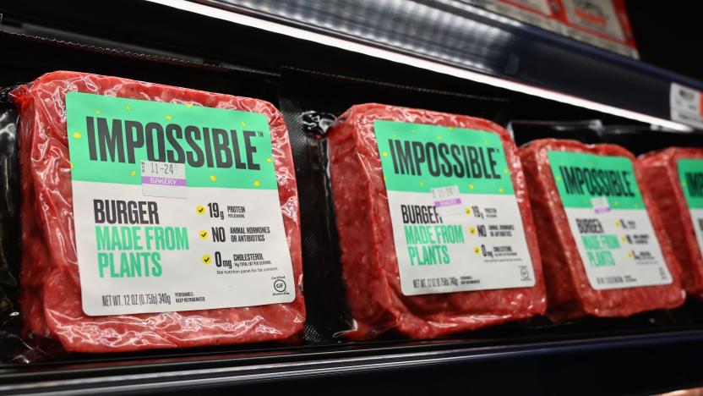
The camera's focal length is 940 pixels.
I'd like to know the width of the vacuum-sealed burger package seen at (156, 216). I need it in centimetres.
13.6 centimetres.

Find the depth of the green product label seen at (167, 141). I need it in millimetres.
439 millimetres.

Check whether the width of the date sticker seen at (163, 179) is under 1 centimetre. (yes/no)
No.

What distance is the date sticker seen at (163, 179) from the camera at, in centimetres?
42.9 centimetres.

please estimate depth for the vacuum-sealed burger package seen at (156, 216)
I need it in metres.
0.420 metres.

